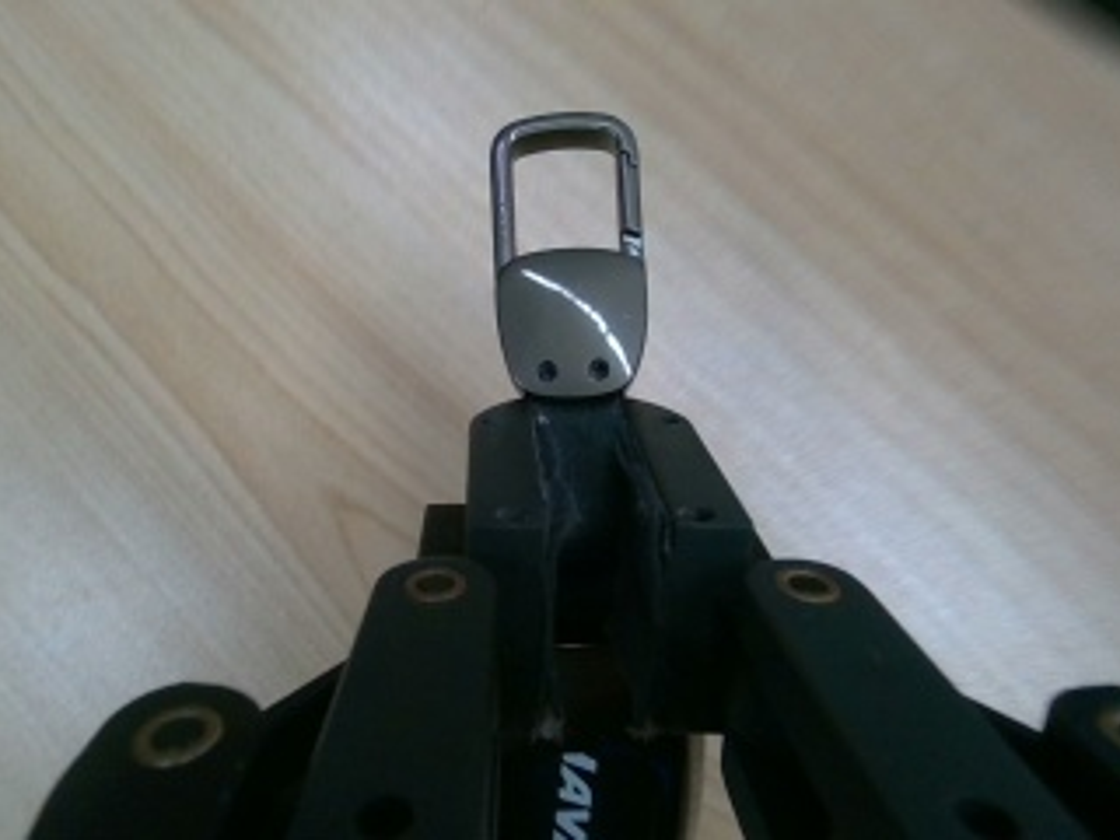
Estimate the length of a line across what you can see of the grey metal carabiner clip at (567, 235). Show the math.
Actual span ≈ 3.1 cm
Endpoints: (561, 113), (577, 396)
Span in pixels = √((577 - 561)² + (396 - 113)²) = 283 px
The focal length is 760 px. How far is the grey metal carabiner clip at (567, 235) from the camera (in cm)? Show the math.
Distance from the camera = focal length × actual span / span in pixels = 760 × 3.1 / 283 = 8.3 cm
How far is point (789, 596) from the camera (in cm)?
6.9
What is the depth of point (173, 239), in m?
0.17
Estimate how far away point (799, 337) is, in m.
0.17
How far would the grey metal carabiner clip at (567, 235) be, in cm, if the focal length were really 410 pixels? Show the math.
Distance from the camera = focal length × actual span / span in pixels = 410 × 3.1 / 283 = 4.5 cm
